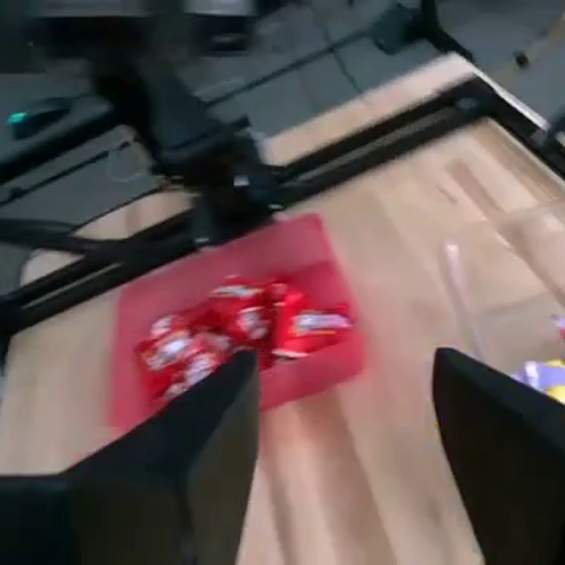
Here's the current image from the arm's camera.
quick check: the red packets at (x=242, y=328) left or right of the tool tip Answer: left
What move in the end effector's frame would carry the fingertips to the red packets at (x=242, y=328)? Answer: left 7.7 centimeters, down 17.1 centimeters, forward 37.2 centimeters
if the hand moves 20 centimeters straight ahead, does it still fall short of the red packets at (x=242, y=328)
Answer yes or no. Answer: yes
